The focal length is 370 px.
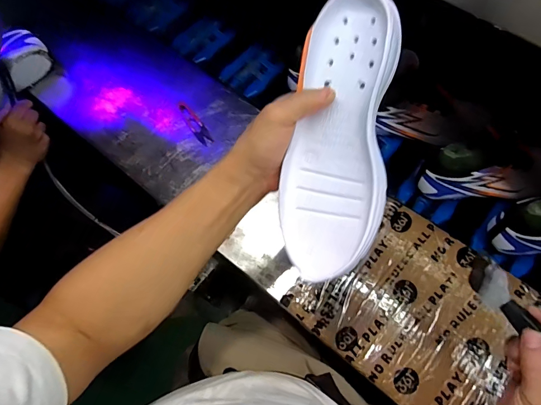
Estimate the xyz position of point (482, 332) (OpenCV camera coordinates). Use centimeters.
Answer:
(28.9, 17.6, 47.8)

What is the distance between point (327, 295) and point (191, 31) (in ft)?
1.979

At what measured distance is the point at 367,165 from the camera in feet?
1.087

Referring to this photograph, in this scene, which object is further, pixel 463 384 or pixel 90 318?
pixel 463 384

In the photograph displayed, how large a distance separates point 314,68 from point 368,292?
317 millimetres

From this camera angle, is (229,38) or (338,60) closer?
(338,60)

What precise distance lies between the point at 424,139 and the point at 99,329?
0.554 m

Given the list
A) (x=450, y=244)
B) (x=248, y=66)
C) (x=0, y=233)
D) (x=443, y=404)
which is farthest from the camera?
(x=248, y=66)

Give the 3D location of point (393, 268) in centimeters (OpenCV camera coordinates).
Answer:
(17.9, 9.6, 52.1)

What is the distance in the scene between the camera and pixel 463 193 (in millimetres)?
558

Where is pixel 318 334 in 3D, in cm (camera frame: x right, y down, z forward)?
(6.8, 18.4, 50.5)

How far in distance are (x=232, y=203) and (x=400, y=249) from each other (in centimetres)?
28.9

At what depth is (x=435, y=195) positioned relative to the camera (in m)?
0.563

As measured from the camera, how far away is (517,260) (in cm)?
54.7

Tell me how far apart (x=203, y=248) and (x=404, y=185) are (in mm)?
402

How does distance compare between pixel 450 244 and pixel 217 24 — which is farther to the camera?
pixel 217 24

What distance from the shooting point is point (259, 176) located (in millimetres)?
364

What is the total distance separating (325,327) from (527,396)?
251 millimetres

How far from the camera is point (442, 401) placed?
0.453 meters

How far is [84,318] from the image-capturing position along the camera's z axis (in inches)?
13.01

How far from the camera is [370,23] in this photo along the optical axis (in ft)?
1.121

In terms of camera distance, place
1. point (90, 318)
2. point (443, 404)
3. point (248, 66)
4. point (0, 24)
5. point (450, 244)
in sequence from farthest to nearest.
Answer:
point (0, 24), point (248, 66), point (450, 244), point (443, 404), point (90, 318)

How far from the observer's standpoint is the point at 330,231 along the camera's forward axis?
33.7 centimetres
